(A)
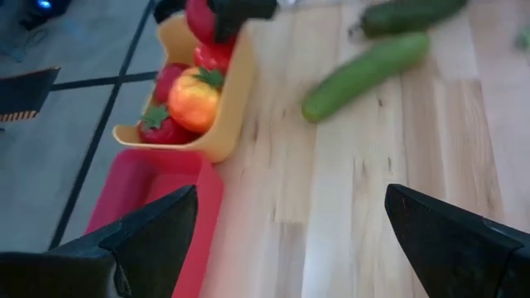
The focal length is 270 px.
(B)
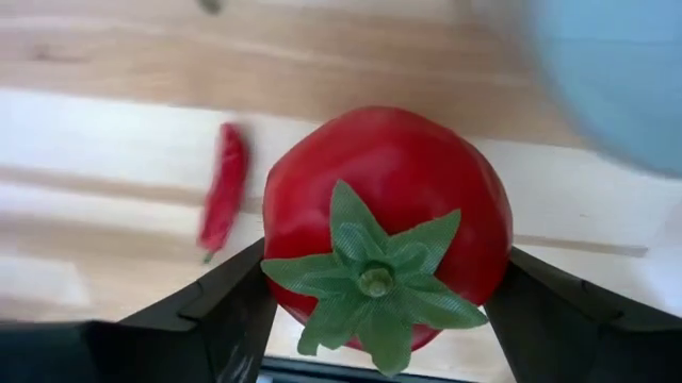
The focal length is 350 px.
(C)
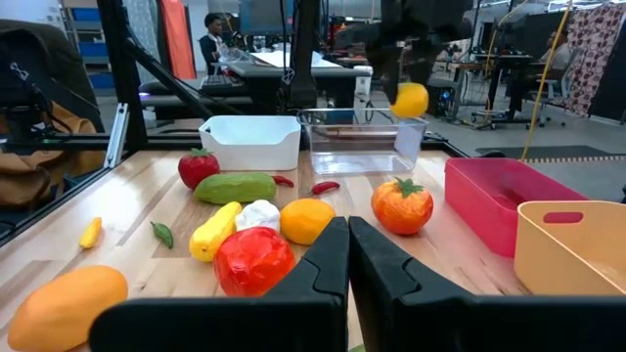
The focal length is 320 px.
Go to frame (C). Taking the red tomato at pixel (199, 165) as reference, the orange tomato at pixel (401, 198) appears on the right side in the photo.
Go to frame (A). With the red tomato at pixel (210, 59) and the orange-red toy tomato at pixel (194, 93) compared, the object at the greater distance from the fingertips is the red tomato.
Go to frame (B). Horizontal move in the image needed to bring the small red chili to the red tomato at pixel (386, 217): right.
